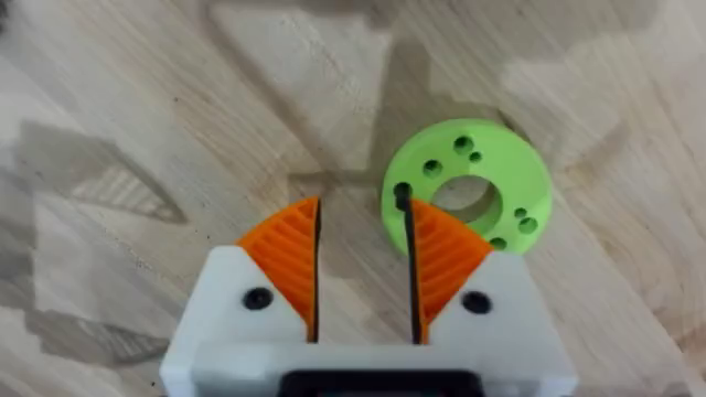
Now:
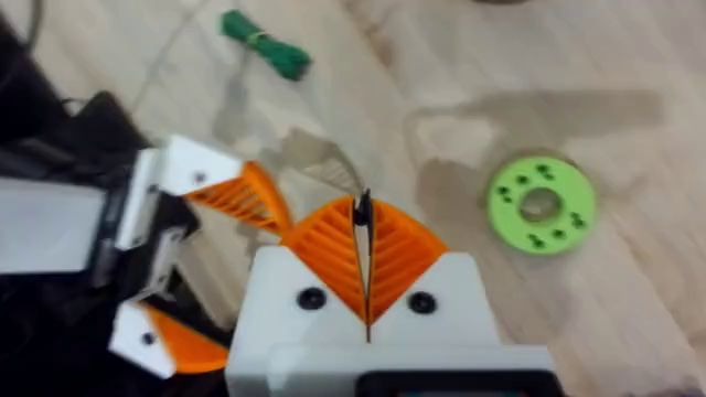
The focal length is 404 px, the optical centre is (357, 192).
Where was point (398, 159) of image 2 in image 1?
[224, 153]
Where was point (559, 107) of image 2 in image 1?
[478, 27]
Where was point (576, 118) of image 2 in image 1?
[507, 44]
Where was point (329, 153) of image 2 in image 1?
[104, 159]
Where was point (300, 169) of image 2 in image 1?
[65, 192]
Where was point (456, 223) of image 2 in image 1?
[340, 240]
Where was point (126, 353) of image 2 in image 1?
out of view
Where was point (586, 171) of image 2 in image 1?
[530, 133]
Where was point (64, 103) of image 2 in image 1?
out of view
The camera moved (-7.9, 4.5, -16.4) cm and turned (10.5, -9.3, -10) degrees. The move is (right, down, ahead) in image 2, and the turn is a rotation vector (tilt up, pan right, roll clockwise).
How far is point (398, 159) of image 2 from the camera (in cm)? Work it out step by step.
In image 1: (224, 153)
Lens distortion: small
Corrected for the turn = (224, 153) rotated by (-10.5, 9.3, 10) degrees = (296, 211)
Disparity in x = 296 − 398 = -102 px
Pixels from centre = 296 − 357 = -61 px
Depth = (focal length × move right − pixels from centre × move ahead) / disparity = (404 × (-7.9) − (-61) × (-16.4)) / (-102) = (-3191.6 − 1000.4) / (-102) = -4192 / (-102) = 41.1 cm
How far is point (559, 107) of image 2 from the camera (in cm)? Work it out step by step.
In image 1: (478, 27)
Lens distortion: small
Corrected for the turn = (478, 27) rotated by (-10.5, 9.3, 10) degrees = (567, 129)
Disparity in y = 129 − 107 = 22 px
Pixels from centre = 129 − 192 = -63 px
Depth = (focal length × move down − pixels from centre × move ahead) / disparity = (404 × 4.5 − (-63) × (-16.4)) / 22 = (1818 − 1033.2) / 22 = 784.8 / 22 = 35.7 cm
